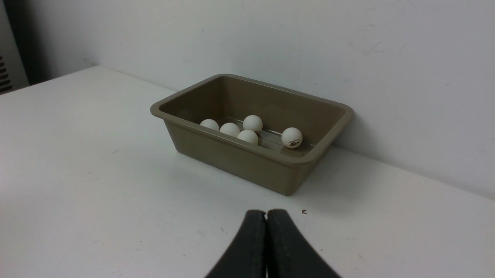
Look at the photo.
Can the hand, opened 9 cm, get around the table tennis ball at pixel (291, 134)? Return a boolean.
Answer: true
